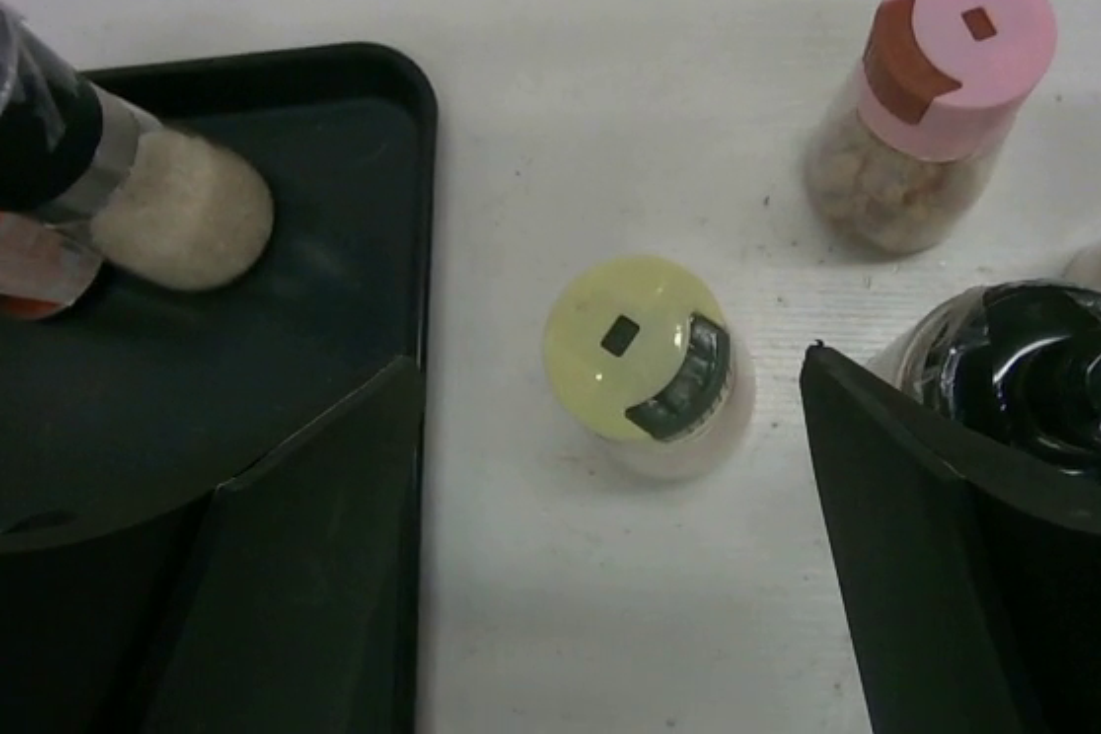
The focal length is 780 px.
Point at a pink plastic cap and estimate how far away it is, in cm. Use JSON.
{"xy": [961, 40], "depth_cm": 20.1}
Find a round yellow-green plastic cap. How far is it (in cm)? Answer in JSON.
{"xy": [616, 336], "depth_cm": 19.1}
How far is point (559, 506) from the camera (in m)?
0.286
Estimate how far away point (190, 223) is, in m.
0.293
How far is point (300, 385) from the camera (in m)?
0.312
